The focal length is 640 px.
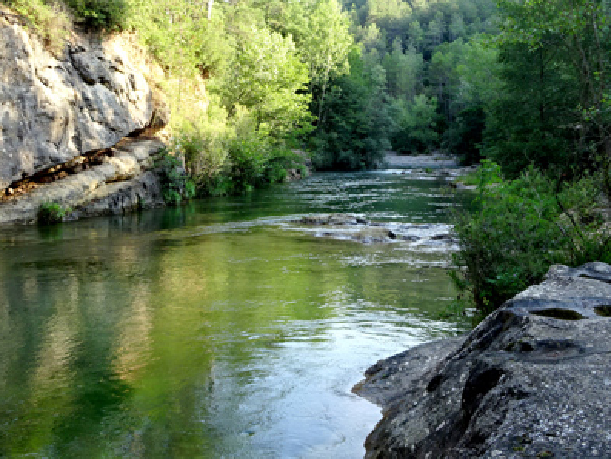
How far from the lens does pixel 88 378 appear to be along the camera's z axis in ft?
24.2

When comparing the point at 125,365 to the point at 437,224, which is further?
the point at 437,224

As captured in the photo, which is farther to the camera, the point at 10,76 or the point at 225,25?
the point at 225,25

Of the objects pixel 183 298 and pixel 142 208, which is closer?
pixel 183 298

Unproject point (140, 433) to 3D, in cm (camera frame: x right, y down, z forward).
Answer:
(-152, 189, 591)

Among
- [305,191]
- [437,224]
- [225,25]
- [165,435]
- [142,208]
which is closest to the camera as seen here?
[165,435]

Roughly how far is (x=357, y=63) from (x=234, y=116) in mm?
42181

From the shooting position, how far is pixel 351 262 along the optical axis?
14673 mm

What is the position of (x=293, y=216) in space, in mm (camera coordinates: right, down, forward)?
(-451, -471, 22992)

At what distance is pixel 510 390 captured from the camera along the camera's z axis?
3.93m

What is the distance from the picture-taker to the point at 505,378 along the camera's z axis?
4.10 meters

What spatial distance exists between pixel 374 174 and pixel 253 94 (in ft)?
47.8

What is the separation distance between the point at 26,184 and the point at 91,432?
18.4 meters

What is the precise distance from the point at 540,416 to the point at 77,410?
4.66m

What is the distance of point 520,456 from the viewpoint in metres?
3.27

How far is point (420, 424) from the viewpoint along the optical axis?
4985 millimetres

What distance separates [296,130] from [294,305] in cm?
3850

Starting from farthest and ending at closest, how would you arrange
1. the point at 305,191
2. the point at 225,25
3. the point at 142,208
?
1. the point at 225,25
2. the point at 305,191
3. the point at 142,208

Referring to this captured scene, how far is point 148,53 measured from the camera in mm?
30020

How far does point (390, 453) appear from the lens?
5.08 meters

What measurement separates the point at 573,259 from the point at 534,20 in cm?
395

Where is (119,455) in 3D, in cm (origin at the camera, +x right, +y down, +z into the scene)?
(-160, 193, 547)

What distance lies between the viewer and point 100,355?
8238 millimetres
